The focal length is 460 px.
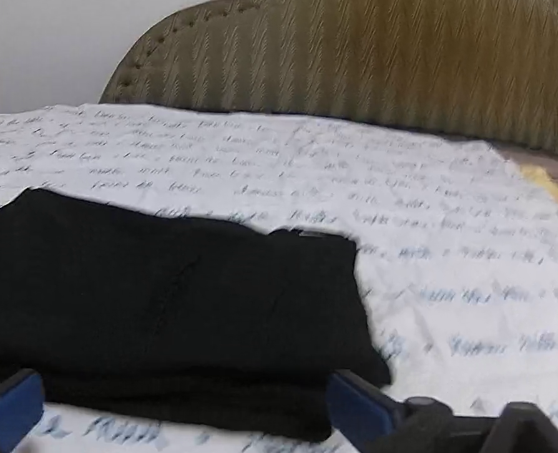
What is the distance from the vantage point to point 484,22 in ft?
4.238

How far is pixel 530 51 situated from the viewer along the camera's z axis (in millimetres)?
1364

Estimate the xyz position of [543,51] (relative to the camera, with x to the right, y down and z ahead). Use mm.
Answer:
(964, -641, 1380)

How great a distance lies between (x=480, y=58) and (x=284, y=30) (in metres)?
0.651

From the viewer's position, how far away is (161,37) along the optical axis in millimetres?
1098

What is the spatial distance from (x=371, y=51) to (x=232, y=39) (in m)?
0.388

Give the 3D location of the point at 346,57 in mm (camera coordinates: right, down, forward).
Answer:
(197, -466, 1216)

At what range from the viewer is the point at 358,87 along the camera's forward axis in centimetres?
125.0

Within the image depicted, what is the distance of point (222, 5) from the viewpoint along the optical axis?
1128 millimetres

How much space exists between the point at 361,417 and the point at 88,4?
1523 millimetres

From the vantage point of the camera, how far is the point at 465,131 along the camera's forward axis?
4.522 ft

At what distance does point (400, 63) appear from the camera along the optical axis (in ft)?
4.127

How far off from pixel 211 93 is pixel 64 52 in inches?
22.34

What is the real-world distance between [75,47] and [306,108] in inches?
29.89

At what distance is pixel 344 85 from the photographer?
4.064 ft

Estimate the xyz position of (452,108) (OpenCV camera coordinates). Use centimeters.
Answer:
(54.4, -37.0, 134.2)

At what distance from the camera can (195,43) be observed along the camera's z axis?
1.116 m
